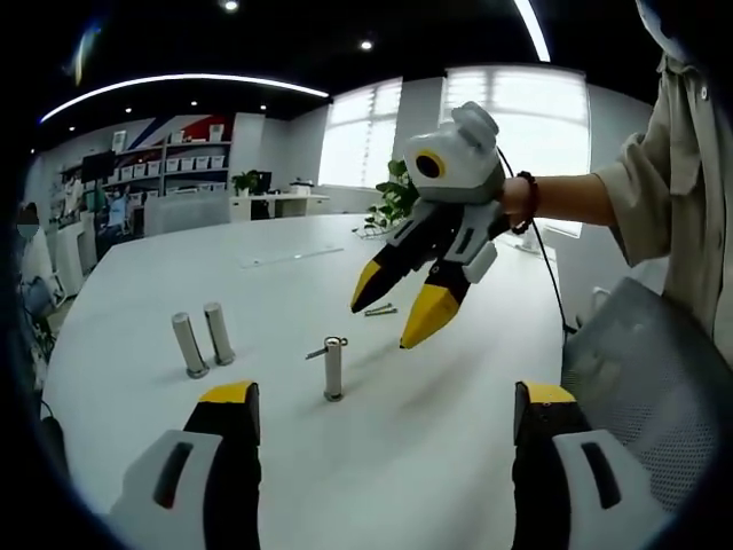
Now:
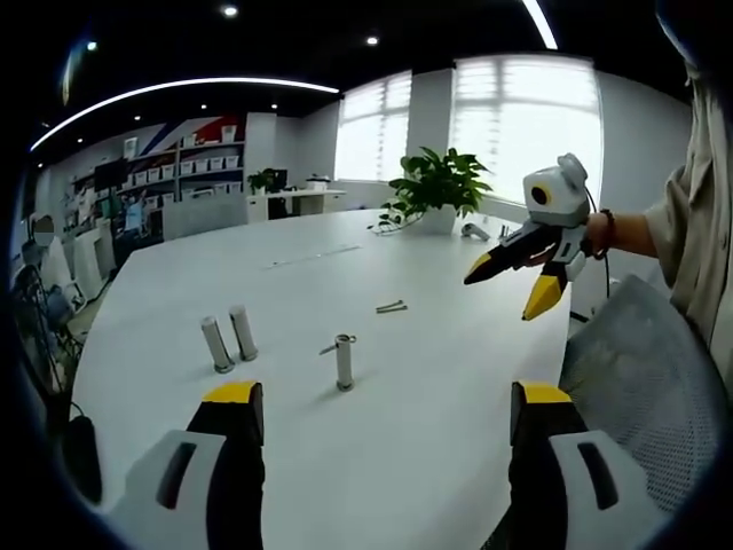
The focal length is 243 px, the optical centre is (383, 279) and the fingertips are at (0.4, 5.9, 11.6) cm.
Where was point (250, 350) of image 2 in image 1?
[226, 353]
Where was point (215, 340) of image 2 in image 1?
[188, 340]
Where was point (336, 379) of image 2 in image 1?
[324, 388]
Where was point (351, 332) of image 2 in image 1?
[341, 335]
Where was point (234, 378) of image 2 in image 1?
[224, 380]
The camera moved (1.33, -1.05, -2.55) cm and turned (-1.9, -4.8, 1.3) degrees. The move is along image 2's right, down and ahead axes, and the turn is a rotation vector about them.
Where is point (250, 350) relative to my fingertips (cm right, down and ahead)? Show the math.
In image 1: (226, 353)
Lens distortion: too large to triangulate
Estimated depth ≈ 24.7 cm
Right of the camera ≈ -15.7 cm
Down from the camera ≈ 8.3 cm
Offset = (right, down, depth) − fingertips = (-15.7, 8.3, 24.7) − (0.4, 5.9, 11.6) = (-16.1, 2.4, 13.1) cm
Between the fingers? no
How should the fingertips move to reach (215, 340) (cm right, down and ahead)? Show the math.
In image 1: (188, 340)
Lens distortion: too large to triangulate
Estimated depth ≈ 20.8 cm
Right of the camera ≈ -17.9 cm
Down from the camera ≈ 6.5 cm
Offset = (right, down, depth) − fingertips = (-17.9, 6.5, 20.8) − (0.4, 5.9, 11.6) = (-18.3, 0.6, 9.2) cm
Between the fingers? no
